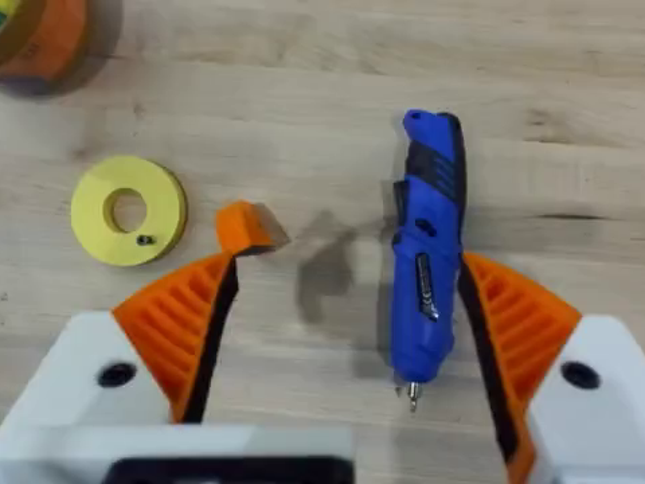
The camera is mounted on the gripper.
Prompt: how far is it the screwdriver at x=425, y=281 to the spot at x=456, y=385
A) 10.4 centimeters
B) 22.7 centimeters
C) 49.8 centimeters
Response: A) 10.4 centimeters

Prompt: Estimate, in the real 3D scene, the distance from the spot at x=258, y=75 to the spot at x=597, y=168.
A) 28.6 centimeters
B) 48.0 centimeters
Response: A) 28.6 centimeters

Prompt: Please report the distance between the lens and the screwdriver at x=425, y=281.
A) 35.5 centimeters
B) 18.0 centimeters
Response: A) 35.5 centimeters

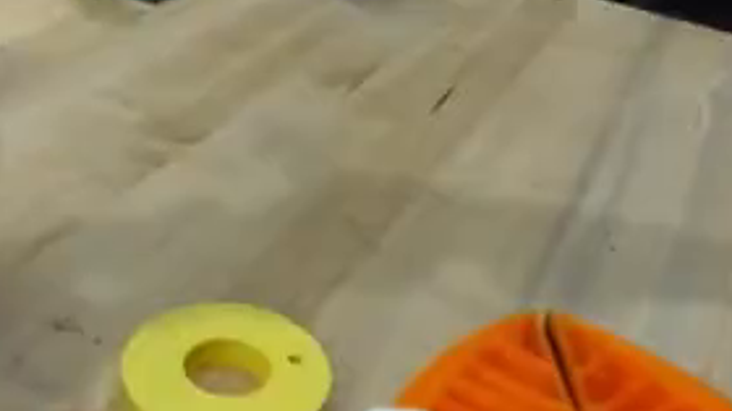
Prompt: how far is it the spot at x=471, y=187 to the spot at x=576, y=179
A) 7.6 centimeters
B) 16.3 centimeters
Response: A) 7.6 centimeters

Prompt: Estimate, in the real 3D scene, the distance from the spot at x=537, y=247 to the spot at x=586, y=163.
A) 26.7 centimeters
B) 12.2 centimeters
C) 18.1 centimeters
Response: B) 12.2 centimeters

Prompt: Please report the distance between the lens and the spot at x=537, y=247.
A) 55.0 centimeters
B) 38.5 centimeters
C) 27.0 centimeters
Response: A) 55.0 centimeters

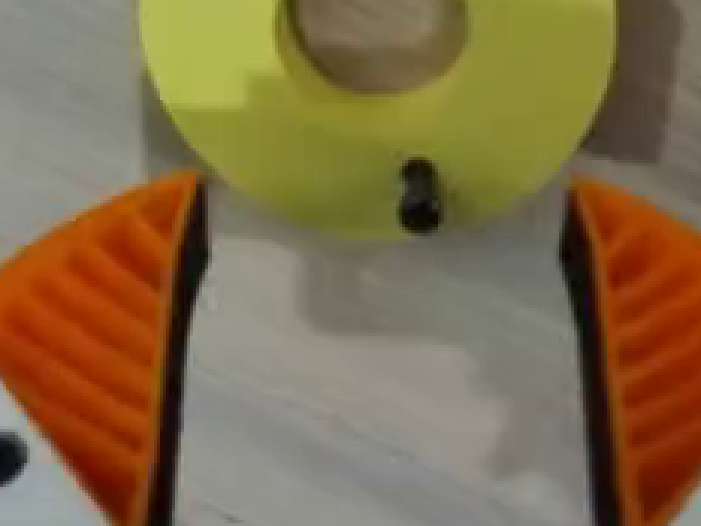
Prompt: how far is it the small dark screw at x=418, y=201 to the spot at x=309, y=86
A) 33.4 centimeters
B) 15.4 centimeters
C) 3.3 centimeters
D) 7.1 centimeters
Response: C) 3.3 centimeters

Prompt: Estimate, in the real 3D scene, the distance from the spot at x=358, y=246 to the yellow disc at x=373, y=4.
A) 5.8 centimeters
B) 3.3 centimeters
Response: A) 5.8 centimeters

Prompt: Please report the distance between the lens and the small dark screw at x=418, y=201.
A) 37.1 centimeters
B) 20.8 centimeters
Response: B) 20.8 centimeters

